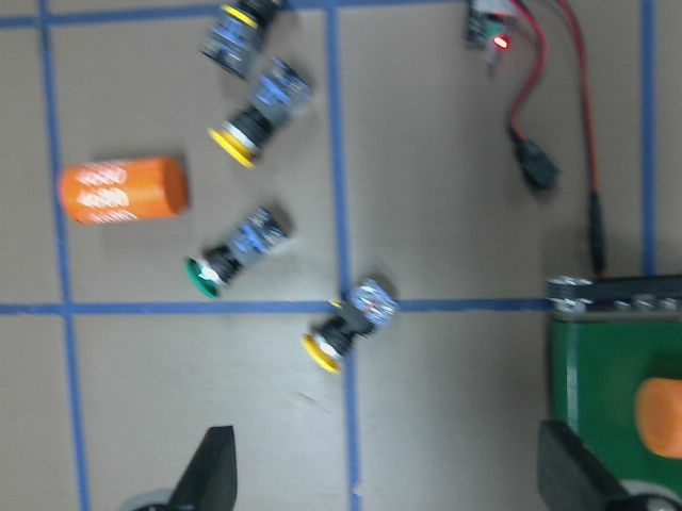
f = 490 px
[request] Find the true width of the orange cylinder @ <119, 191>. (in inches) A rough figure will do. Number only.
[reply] 2
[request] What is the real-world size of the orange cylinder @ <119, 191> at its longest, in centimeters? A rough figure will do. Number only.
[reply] 10
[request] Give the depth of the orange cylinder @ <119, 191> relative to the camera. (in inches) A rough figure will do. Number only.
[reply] 15
